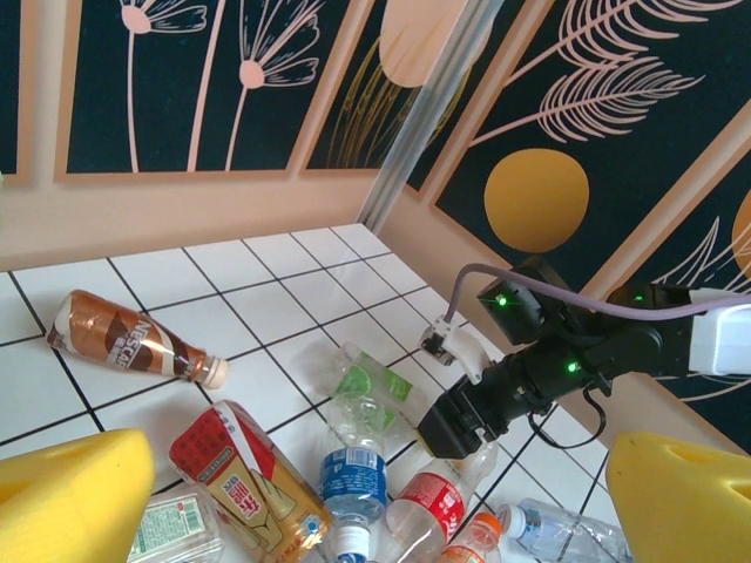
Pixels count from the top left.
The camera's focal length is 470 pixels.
fingertips—the brown bottle at (123, 338) distance (centimeters)?
Answer: About 40.7 centimeters.
Measured only along the gripper's pointing direction, how far away from the fingertips is the red-label bottle at (432, 502) (centimeters)?
Answer: Close to 22.4 centimeters.
Tell me whether the jaws would still fall short of the blue-label bottle at (350, 475) once pushed 50 centimeters along their axis.
Answer: No
What lateral offset separates the blue-label bottle at (350, 475) from the gripper's fingertips (centimeters)?
Answer: Just about 2.3 centimeters to the left.
wrist camera: gripper needs up or down to point at the blue-label bottle at (350, 475)?
Answer: Should be down.
Sideways, where's the red-label bottle at (432, 502) compared to the fingertips (centimeters)?
Answer: It comes to 5.2 centimeters to the right.
In the gripper frame, where vertically is the red-label bottle at (432, 502) compared with the gripper's line of pointing (centimeters)?
Answer: It's 29.9 centimeters down.
